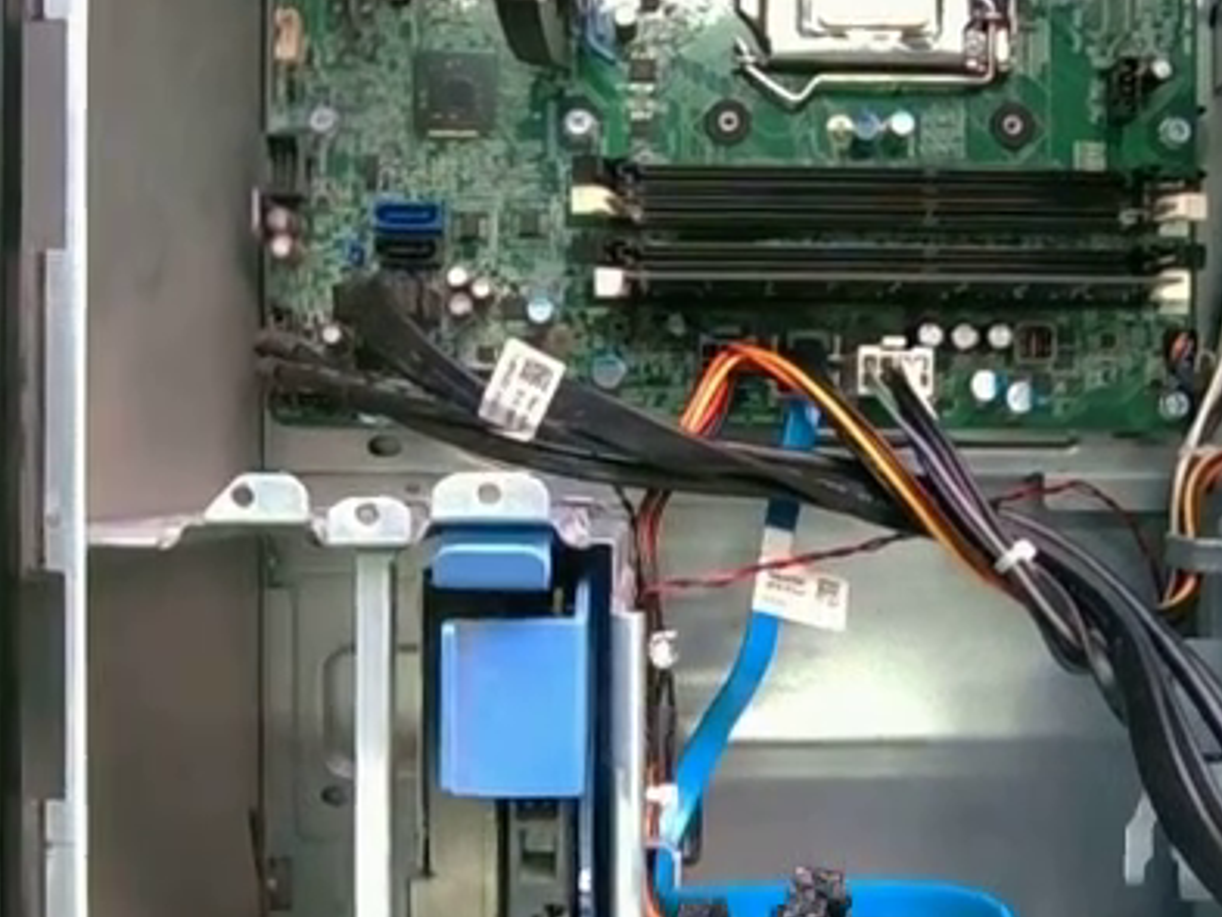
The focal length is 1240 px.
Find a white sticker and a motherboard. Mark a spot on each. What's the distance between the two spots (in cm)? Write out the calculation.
White sticker: pixel (530, 377), depth: about 24.8 cm
Motherboard: pixel (701, 29), depth: about 32.0 cm
Gap in the image plane: about 10.3 cm
Depth gap = 32.0 - 24.8 = 7.2 cm
Straight-line distance = sqrt(gap in the image plane^2 + depth gap^2) = sqrt(10.3^2 + 7.2^2) = 12.6 cm
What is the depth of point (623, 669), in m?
0.19
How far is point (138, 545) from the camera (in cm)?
18.2
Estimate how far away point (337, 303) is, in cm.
28.3
